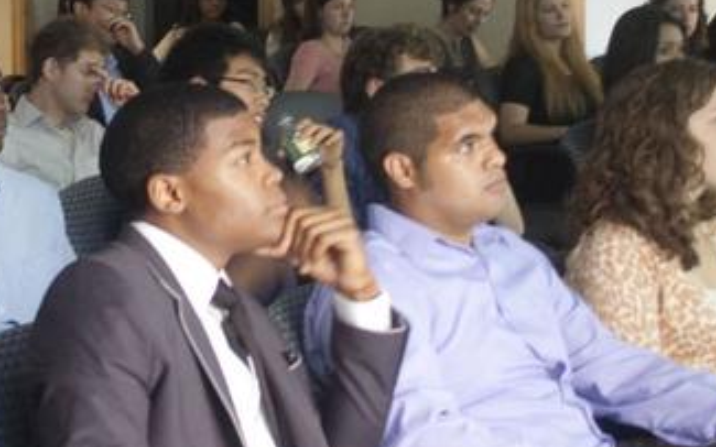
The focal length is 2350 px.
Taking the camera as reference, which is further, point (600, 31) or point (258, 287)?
point (600, 31)

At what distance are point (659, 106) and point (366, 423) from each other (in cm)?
118

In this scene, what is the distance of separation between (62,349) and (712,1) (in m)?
10.8

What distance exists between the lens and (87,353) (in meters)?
2.90

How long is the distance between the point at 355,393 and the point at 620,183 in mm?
1029

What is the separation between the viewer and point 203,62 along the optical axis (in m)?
5.45

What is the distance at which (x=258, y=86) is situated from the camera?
544 centimetres

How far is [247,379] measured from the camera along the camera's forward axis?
3.09 meters

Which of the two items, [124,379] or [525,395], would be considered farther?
[525,395]

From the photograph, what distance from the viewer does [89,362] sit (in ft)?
9.47

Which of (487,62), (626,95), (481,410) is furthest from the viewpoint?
(487,62)

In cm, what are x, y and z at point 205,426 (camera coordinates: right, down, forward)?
(-19, 26, 298)

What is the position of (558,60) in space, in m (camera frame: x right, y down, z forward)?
(0.77, -0.63, 9.11)

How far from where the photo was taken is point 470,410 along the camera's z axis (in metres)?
3.59

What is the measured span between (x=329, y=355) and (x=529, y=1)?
5.77m

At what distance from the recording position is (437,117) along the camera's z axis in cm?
371

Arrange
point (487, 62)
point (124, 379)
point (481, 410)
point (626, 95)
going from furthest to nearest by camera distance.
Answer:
point (487, 62), point (626, 95), point (481, 410), point (124, 379)

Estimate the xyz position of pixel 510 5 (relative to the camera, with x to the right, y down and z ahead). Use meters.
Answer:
(0.79, -1.13, 12.27)

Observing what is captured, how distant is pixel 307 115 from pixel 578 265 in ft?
7.60

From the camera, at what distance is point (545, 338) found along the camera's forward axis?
3750 millimetres

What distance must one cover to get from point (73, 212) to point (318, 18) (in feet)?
21.4

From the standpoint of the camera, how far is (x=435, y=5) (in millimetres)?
12547
